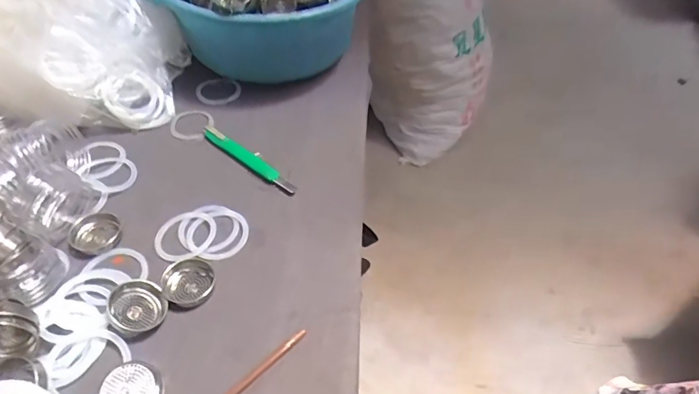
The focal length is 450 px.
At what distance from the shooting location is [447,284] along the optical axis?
1261mm

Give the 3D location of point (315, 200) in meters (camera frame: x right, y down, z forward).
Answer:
(-0.035, 0.004, 0.473)

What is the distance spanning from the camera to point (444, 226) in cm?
156.2

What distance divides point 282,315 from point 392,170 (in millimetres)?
1196

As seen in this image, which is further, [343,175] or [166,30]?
[166,30]

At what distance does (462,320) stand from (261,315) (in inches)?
35.58

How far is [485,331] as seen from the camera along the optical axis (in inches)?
45.47

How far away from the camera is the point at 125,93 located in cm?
53.1

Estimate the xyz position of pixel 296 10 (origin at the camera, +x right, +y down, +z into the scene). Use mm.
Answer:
(-62, -220, 528)

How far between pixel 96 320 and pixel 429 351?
879 mm

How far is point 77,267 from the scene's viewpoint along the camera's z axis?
41.1 cm

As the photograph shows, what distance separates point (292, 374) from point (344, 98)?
35.8cm

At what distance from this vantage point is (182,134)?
1.785ft

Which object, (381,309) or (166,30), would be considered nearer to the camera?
(166,30)

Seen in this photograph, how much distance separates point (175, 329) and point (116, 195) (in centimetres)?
17.7

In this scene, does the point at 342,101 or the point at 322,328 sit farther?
the point at 342,101

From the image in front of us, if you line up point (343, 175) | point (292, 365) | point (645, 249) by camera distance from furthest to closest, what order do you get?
1. point (645, 249)
2. point (343, 175)
3. point (292, 365)

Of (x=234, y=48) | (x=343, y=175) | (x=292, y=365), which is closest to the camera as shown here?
(x=292, y=365)

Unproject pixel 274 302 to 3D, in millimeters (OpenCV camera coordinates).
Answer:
(-66, 92, 395)

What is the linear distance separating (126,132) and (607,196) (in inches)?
60.66

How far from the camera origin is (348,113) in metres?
0.561

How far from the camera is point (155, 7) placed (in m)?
0.555

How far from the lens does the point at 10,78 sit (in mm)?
487
